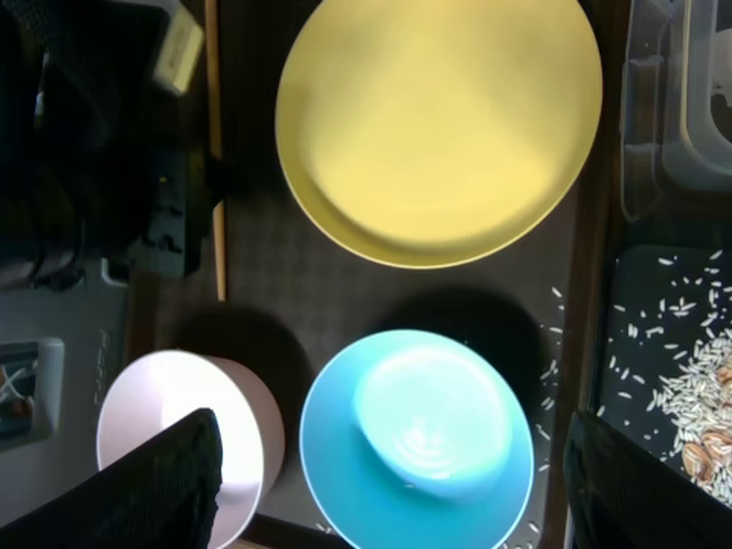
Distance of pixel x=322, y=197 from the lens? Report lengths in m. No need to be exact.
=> The depth is 0.31 m.
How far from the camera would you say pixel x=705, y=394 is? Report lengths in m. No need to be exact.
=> Around 0.24 m.
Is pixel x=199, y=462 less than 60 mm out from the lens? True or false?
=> false
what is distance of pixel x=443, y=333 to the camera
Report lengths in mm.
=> It's about 285 mm away.
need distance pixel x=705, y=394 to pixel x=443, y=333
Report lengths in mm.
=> approx 136 mm
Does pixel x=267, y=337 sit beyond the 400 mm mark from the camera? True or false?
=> false
